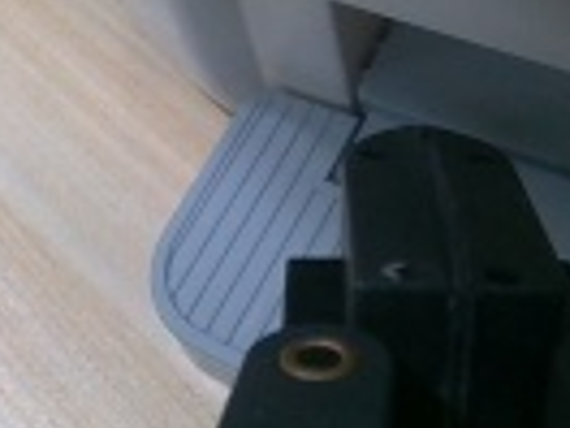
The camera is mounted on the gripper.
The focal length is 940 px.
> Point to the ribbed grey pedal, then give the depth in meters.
x=243, y=239, 0.099 m
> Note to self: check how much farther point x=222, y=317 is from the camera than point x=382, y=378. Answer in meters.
0.027 m
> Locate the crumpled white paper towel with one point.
can't see any crumpled white paper towel
